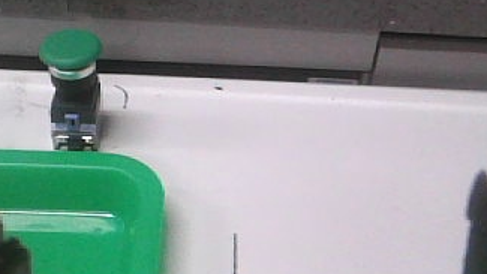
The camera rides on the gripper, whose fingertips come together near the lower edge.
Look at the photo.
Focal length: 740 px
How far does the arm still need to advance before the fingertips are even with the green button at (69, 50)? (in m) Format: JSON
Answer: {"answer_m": 0.330}
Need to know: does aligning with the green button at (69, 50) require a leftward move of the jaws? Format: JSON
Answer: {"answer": true}
